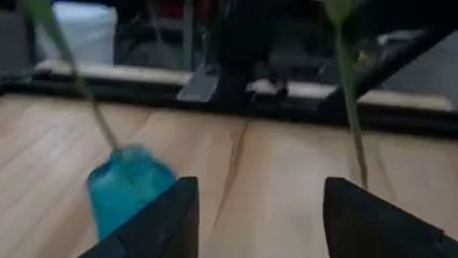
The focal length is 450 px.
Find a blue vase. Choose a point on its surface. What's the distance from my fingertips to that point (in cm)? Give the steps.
Where the fingertips would meet: at (266, 201), depth ≈ 11.0 cm
Blue vase: at (127, 181), depth ≈ 34.3 cm
Ahead = object depth − fingertip depth = 34.3 − 11.0 = 23.3 cm
Right of the fingertips ≈ -8.4 cm
Down from the fingertips ≈ 2.6 cm
Straight-line distance = √(ahead² + right² + down²) = √(23.3² + (-8.4)² + 2.6²) = 24.9 cm
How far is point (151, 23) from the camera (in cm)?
301.3
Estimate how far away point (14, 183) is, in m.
0.486
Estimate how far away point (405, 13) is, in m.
0.167
